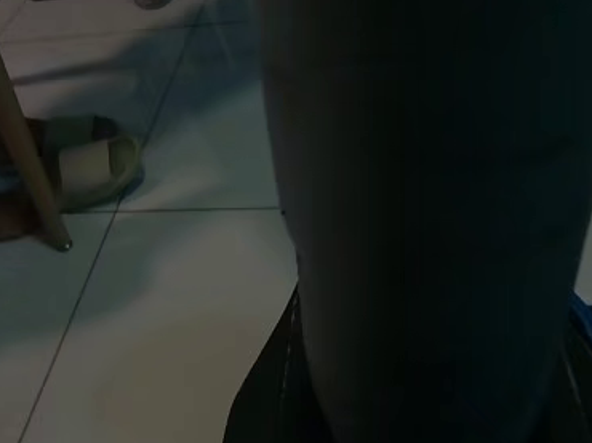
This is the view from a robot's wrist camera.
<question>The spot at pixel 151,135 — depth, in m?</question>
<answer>1.222</answer>
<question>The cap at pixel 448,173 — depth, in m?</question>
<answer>0.062</answer>
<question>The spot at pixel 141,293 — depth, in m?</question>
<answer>0.998</answer>
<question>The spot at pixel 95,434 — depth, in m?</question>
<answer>0.880</answer>
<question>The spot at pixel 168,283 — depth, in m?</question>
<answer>0.997</answer>
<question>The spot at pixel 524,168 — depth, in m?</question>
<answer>0.062</answer>
